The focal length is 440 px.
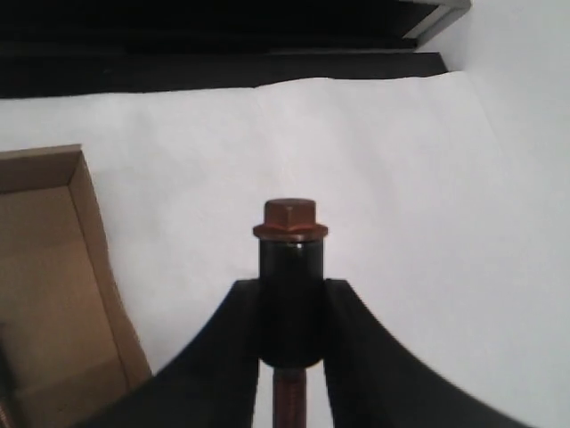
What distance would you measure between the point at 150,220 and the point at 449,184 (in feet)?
1.078

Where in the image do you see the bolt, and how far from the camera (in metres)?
[289, 217], 0.107 metres

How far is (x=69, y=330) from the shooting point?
0.235 meters

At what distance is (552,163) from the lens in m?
0.538

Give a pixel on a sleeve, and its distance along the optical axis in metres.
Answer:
(289,268), 0.105 metres

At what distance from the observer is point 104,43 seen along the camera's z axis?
300mm

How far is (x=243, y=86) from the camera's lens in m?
0.358

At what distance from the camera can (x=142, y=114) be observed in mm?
297

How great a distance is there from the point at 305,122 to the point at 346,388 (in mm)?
311

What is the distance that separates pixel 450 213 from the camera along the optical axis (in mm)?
463

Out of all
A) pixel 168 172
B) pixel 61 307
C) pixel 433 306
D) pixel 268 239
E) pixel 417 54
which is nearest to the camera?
pixel 268 239

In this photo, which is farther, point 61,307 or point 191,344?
point 61,307

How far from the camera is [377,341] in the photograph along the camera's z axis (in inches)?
3.30

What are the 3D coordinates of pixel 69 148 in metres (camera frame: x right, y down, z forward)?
(-0.105, -0.023, 0.215)

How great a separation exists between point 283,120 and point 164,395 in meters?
0.313

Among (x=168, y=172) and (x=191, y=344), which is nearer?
(x=191, y=344)

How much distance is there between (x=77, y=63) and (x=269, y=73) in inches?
6.06

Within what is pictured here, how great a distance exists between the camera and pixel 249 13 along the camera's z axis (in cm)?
36.8

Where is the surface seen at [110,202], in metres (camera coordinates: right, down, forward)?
(-0.106, 0.005, 0.269)

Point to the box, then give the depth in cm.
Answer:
(90, 232), 23.8 cm
